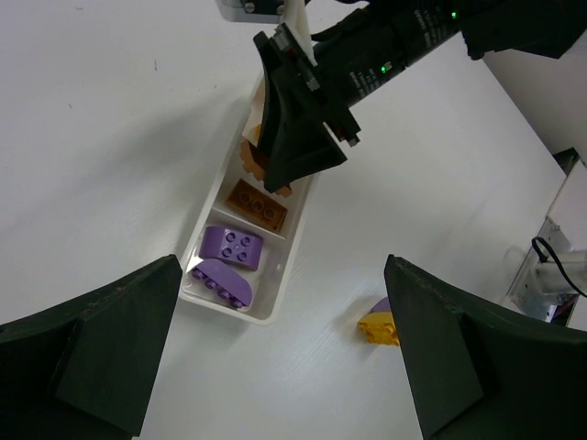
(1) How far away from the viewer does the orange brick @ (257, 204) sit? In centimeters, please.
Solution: 39.6 cm
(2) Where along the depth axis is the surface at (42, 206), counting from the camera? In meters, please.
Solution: 0.320 m
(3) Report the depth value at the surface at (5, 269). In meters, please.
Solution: 0.299 m
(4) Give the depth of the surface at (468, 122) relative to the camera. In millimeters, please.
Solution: 613 mm
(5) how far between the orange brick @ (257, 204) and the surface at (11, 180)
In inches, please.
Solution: 8.9 in
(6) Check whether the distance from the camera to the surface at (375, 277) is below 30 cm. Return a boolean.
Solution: False
